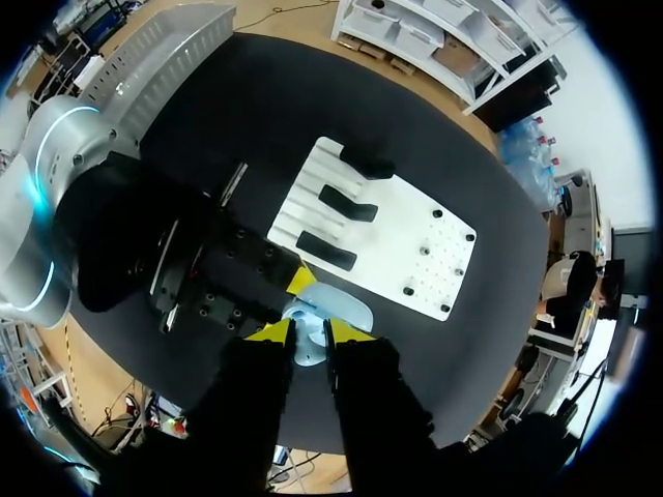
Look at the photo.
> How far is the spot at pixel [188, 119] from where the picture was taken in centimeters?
25.1 centimeters
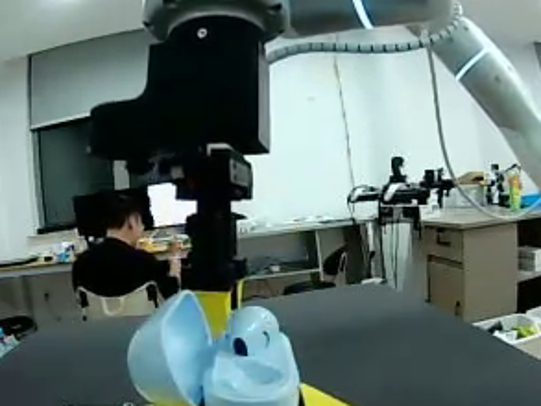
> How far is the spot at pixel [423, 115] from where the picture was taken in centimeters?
293.3 centimeters
